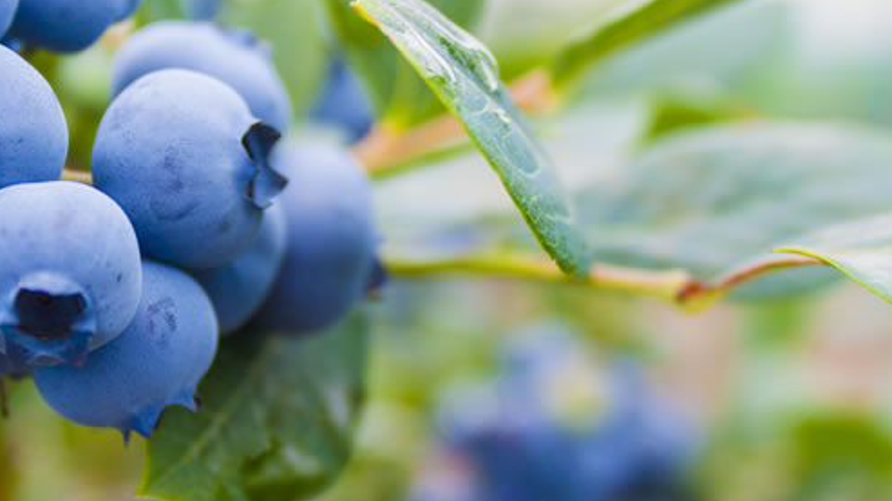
Question: What's the grasp width for the berry stem seen at (541, 272) (centimeters)? Number only.
Answer: 0.2

